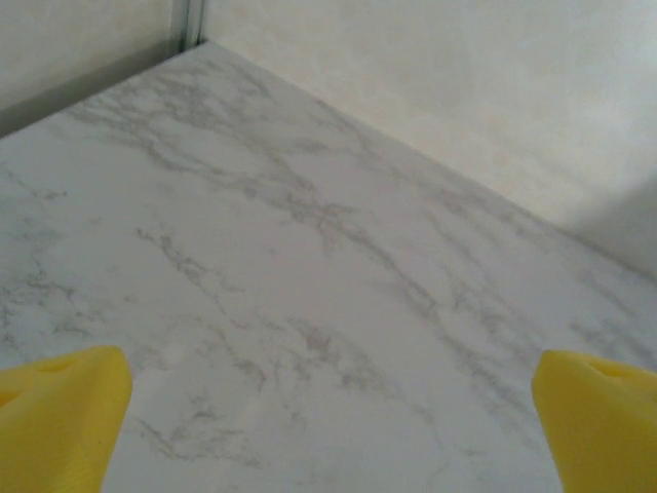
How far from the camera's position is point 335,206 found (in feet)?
1.371

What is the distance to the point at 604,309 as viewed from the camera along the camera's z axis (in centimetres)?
46.5

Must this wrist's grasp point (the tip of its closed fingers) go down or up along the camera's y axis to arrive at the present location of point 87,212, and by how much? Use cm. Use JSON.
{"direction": "up", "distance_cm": 5.6}

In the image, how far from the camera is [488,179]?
53.7 centimetres

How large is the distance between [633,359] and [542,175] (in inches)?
9.21

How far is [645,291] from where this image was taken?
522mm

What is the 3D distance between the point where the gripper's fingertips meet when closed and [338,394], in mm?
211

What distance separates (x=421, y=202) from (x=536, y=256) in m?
0.157

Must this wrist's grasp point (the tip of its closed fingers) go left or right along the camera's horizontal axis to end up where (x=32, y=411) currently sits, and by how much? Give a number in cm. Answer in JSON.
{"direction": "left", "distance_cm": 5.0}

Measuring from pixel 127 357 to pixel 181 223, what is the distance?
0.401 feet

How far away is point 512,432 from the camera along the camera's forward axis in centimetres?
31.9

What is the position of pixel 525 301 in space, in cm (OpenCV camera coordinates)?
(21.1, 6.1, 42.7)

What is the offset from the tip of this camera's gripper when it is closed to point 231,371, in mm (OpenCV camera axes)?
(-67, 57, 180)

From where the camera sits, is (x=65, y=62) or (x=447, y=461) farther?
(x=65, y=62)

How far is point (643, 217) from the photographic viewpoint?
1.633ft

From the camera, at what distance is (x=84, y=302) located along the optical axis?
27.1cm

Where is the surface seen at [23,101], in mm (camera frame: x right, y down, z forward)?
(-286, -135, 374)

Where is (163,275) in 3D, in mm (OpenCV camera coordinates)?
(-124, 23, 303)

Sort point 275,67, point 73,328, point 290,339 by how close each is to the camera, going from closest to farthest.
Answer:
point 73,328 → point 290,339 → point 275,67

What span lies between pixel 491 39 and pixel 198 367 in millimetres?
437

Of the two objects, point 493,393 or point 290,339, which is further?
point 493,393

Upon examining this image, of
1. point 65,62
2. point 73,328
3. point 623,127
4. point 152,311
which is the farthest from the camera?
point 623,127

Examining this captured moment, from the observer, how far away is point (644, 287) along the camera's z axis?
52.8cm

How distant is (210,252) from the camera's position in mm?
331

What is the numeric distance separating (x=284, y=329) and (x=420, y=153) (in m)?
0.342

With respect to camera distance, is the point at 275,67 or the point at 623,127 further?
the point at 275,67

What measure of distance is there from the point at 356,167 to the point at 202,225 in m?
0.205
